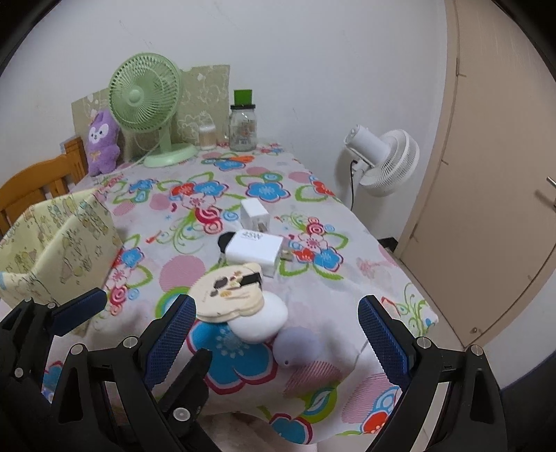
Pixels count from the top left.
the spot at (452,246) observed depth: 33.4 inches.
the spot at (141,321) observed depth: 6.8 inches.
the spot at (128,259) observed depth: 9.3 inches.
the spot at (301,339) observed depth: 6.7 inches.
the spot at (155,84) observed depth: 13.0 inches.
